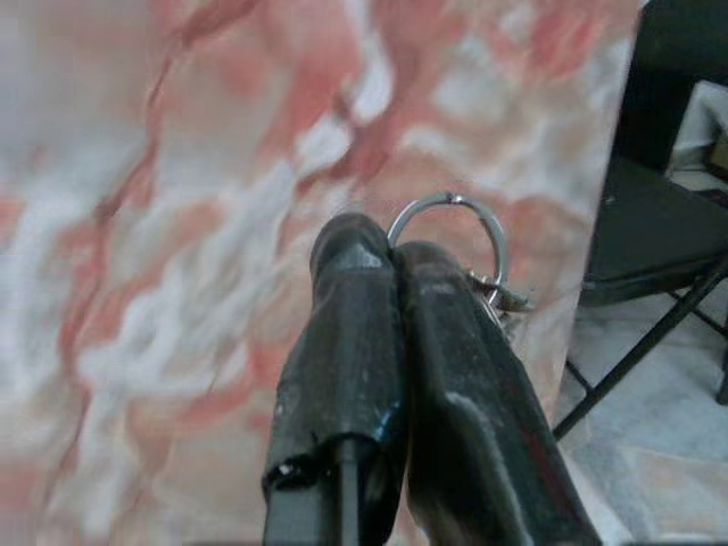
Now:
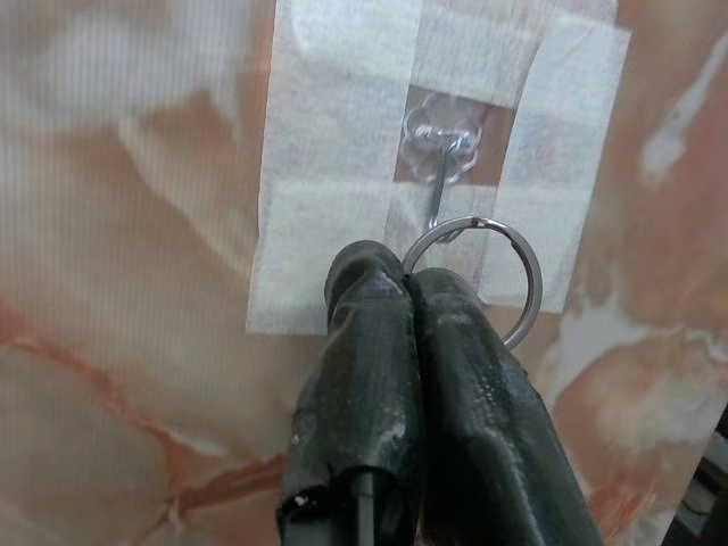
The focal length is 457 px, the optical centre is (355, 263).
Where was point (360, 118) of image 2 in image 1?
out of view
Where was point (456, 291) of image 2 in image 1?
on the gripper
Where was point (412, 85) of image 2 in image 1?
out of view
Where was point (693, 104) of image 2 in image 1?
out of view
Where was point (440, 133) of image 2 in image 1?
out of view
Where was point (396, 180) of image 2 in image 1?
out of view
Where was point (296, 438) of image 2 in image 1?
on the gripper
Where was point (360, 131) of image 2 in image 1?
out of view
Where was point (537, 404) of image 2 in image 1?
on the gripper
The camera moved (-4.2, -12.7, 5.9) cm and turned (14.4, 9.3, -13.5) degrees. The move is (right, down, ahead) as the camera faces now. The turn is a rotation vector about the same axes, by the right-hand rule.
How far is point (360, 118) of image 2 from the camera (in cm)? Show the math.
Same point in image 1: out of view, so can't triangulate
Depth by eye ≈ 11.2 cm
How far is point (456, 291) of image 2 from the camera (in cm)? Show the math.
Same point in image 1: it moves with the camera, so can't triangulate
Depth by eye ≈ 8.1 cm
